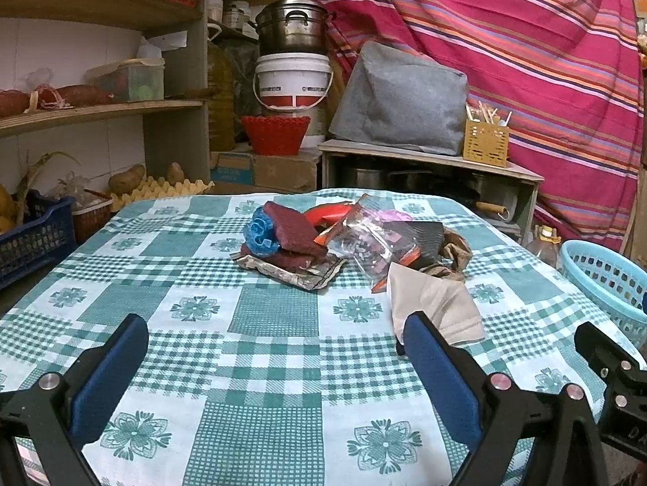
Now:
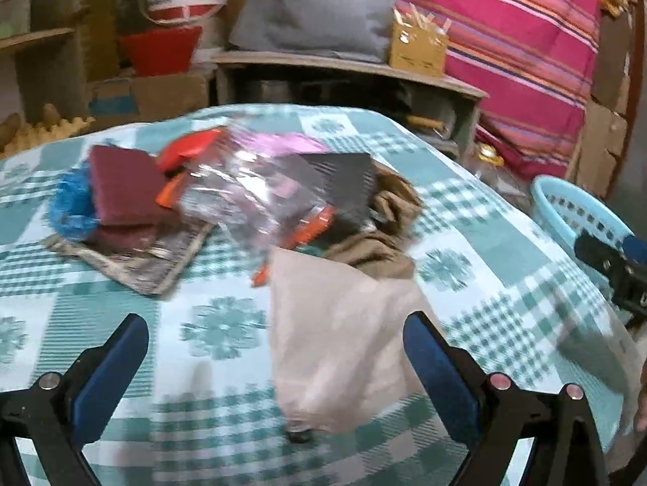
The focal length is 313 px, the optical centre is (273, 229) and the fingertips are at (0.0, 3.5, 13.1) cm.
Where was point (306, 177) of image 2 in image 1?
[406, 232]
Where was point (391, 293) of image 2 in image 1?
[449, 285]
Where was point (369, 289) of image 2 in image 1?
[439, 283]
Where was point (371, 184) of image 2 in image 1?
[441, 238]
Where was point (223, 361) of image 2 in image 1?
[359, 323]
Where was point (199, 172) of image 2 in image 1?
[345, 226]
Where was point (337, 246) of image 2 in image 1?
[422, 269]
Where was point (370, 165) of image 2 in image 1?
[441, 228]
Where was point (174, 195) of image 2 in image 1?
[326, 239]
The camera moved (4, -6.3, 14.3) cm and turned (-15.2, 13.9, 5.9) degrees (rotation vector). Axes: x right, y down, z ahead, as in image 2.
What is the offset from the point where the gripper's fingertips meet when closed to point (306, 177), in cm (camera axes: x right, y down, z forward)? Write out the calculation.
Same point in image 1: (406, 232)
Lens distortion: small
Without the rotation = (406, 232) rotated by (15.2, -13.9, -5.9) degrees = (322, 140)
Parallax in y = 140 − 177 = -37 px
Pixels from centre = 140 − 229 = -89 px
Depth = (focal length × move down − pixels from centre × move ahead) ÷ parallax = (313 × (-6.3) − (-89) × 14.3) ÷ (-37) = (-1971.9 − (-1272.7)) ÷ (-37) = -699.2 ÷ (-37) = 18.9 cm
Right of the camera = (x − centre x) × depth ÷ focal length = (306 − 273) × 18.9 ÷ 313 = 2.0 cm
Down from the camera = (y − centre y) × depth ÷ focal length = (177 − 229) × 18.9 ÷ 313 = -3.1 cm
Offset = (right, down, depth) − fingertips = (2.0, -3.1, 18.9) − (0.0, 3.5, 13.1) = (2.0, -6.6, 5.8) cm
Is that point where the fingertips would close? no
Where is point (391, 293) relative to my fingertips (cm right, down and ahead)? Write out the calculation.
Same point in image 1: (449, 285)
Lens distortion: noticeable, but triangulation still works here
Without the rotation = (449, 285) rotated by (15.2, -13.9, -5.9) degrees = (359, 187)
Parallax in y = 187 − 293 = -106 px
Pixels from centre = 187 − 229 = -42 px
Depth = (focal length × move down − pixels from centre × move ahead) ÷ parallax = (313 × (-6.3) − (-42) × 14.3) ÷ (-106) = (-1971.9 − (-600.6)) ÷ (-106) = -1371.3 ÷ (-106) = 12.9 cm
Right of the camera ≈ 5.2 cm
Down from the camera ≈ 2.8 cm
Offset = (right, down, depth) − fingertips = (5.2, 2.8, 12.9) − (0.0, 3.5, 13.1) = (5.2, -0.7, -0.2) cm
Is that point where the fingertips would close? no
